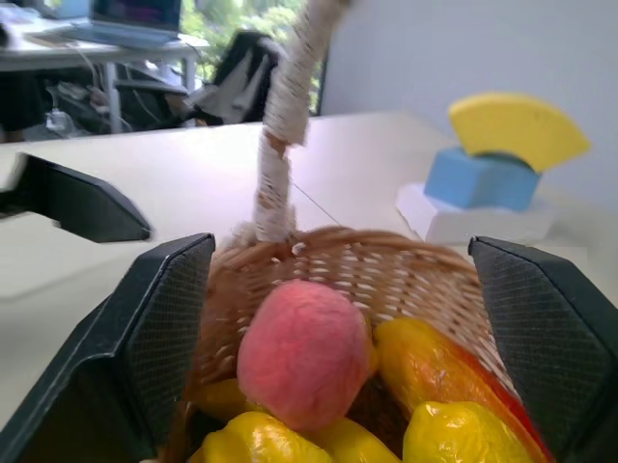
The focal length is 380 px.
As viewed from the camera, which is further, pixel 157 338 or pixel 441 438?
pixel 441 438

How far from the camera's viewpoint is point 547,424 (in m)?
0.070

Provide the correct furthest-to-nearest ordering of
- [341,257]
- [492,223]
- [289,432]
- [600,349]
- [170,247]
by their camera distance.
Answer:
1. [492,223]
2. [341,257]
3. [289,432]
4. [170,247]
5. [600,349]

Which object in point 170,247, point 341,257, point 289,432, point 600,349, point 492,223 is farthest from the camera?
point 492,223

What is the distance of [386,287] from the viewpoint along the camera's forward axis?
0.808 feet

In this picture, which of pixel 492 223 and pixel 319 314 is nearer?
pixel 319 314

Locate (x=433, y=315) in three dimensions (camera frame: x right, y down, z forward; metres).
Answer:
(0.079, 0.052, 0.234)

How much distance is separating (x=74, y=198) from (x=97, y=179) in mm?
13

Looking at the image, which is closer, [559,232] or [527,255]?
[527,255]

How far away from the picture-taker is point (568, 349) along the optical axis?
6.5cm

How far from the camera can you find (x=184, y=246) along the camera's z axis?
0.085 meters

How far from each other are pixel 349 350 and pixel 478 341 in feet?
0.297

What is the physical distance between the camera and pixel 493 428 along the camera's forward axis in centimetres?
15.5

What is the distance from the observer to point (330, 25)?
5.81 inches

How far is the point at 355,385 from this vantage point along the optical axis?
0.174 metres

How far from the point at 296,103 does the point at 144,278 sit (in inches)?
4.68

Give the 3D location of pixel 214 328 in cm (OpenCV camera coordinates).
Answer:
(-4.6, 5.1, 19.9)

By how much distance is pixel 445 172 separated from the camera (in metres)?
0.410

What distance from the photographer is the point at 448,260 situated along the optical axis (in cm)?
21.5

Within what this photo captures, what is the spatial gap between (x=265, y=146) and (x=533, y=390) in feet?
0.473

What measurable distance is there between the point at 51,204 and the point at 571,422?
0.679 ft

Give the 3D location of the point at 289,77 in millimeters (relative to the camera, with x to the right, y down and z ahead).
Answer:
(-6, -65, 160)

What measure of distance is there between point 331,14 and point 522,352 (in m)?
0.132
